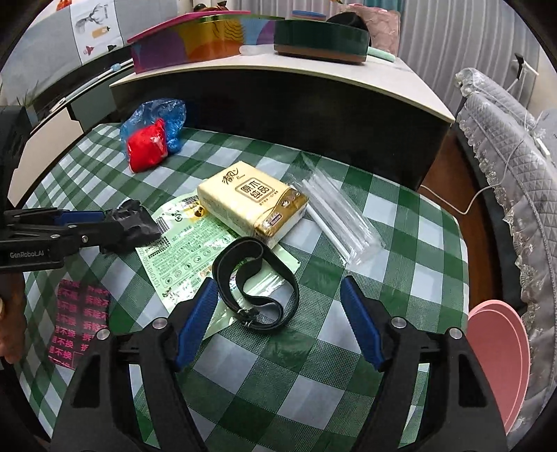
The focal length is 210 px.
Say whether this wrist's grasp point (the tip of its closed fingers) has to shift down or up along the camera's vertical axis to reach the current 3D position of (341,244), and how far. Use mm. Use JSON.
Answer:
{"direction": "up", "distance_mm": 23}

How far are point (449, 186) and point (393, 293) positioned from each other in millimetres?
883

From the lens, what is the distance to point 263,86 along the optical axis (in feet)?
0.627

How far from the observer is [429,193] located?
0.647m

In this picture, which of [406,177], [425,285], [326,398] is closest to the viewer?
[326,398]

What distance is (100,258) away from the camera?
15.1cm

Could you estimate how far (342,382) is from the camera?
0.104 meters

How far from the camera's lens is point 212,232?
16.8cm

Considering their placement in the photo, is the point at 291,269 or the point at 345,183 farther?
the point at 345,183

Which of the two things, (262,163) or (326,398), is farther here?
(262,163)

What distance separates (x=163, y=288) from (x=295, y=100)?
0.209m

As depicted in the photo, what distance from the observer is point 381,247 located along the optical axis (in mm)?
163

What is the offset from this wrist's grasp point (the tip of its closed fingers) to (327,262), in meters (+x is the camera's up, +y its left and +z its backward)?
(0.011, -0.036, -0.027)

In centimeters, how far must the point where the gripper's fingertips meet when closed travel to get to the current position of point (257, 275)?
2.6

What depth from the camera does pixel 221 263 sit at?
13.1 centimetres

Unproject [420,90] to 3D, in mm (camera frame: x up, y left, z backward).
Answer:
(171, -176, -180)

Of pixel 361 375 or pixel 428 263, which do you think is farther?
pixel 428 263

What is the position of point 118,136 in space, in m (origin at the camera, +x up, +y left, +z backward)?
(0.175, 0.304, -0.294)

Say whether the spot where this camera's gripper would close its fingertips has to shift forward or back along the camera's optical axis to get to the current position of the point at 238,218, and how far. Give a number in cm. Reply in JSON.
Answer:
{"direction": "forward", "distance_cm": 1.9}

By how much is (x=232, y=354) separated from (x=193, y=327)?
0.053 metres

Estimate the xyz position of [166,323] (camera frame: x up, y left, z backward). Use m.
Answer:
(-0.038, 0.045, -0.071)

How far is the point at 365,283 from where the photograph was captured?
145 millimetres

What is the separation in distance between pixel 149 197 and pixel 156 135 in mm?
81

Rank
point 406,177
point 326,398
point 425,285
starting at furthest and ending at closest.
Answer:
1. point 406,177
2. point 425,285
3. point 326,398

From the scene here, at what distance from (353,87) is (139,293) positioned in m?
0.253

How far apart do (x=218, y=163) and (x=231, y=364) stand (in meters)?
0.197

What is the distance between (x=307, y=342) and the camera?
121 millimetres
